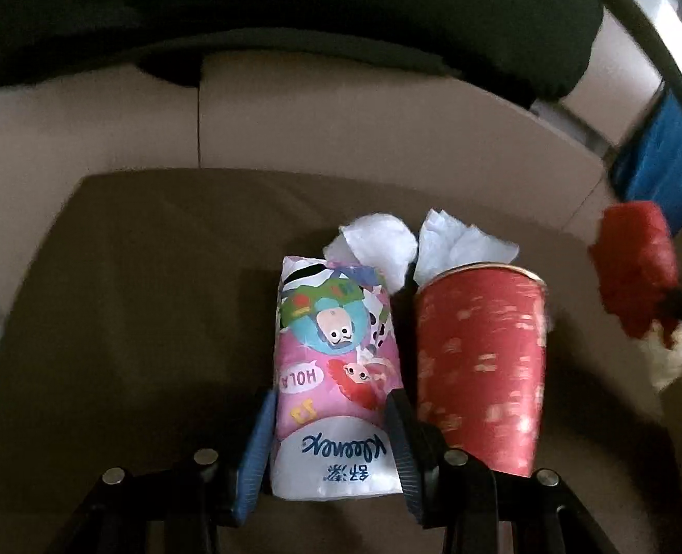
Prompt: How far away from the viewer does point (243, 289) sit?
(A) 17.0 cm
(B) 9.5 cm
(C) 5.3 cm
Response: A

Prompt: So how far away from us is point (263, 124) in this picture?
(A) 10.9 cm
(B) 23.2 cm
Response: B

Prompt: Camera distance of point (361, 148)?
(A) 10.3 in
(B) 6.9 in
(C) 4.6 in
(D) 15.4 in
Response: A

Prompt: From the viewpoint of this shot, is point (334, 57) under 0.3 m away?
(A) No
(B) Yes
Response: B

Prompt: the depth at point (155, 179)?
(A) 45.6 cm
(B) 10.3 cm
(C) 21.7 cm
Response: C

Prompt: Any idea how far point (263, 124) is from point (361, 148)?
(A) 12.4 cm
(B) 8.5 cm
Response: B

